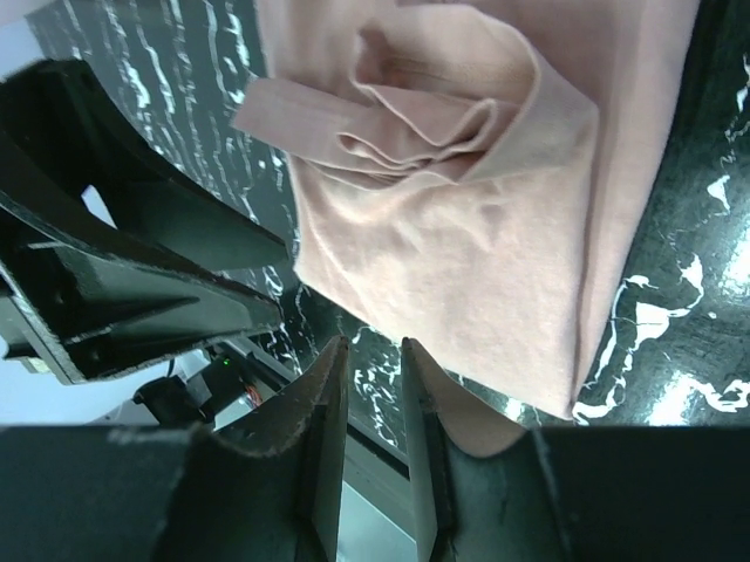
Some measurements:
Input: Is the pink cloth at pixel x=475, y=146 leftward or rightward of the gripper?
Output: right
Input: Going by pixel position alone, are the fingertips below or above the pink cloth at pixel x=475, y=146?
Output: below
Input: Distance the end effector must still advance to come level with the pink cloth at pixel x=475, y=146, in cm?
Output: 4.0 cm
